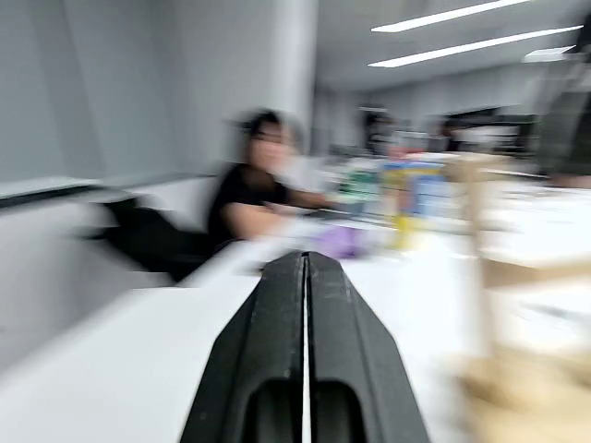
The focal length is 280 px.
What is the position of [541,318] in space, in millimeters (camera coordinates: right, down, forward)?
(315, 102, 367)

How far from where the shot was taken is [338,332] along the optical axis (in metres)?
0.060

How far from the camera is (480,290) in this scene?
0.224 m

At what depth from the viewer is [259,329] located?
0.062m

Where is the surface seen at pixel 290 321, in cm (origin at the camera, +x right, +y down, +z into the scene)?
(-0.3, 1.8, 6.3)

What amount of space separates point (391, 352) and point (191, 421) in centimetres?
4.0

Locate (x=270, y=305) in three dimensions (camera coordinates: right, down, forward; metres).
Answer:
(-0.008, 0.016, 0.068)

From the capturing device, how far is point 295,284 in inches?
2.94

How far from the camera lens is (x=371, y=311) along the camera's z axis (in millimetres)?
66

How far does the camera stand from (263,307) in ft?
0.220

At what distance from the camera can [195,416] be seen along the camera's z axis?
1.97 inches

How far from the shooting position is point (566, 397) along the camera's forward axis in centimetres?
23.4

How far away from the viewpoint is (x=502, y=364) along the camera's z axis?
0.241m
